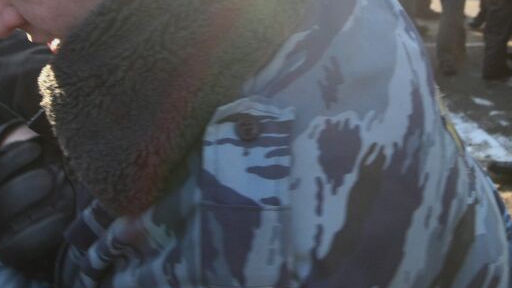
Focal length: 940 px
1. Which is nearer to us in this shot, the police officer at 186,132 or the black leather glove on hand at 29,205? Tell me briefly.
The nearer one is the police officer.
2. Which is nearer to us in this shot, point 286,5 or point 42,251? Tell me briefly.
The nearer one is point 286,5.
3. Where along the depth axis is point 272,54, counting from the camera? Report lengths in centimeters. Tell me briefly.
Around 70.9 cm.
